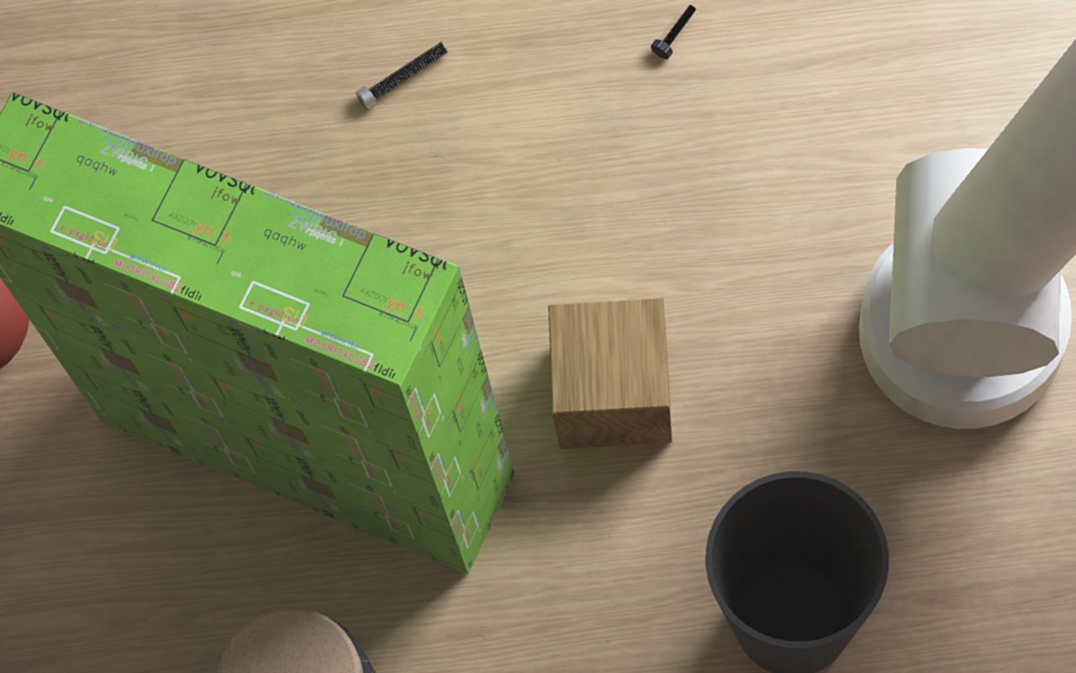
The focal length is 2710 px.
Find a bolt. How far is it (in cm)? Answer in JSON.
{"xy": [400, 76], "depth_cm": 145.0}
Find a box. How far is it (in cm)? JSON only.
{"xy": [254, 332], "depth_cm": 111.1}
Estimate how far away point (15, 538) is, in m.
1.385
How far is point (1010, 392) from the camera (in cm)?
133.7
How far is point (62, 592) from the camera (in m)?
1.373
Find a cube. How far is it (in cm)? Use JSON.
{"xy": [609, 373], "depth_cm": 133.2}
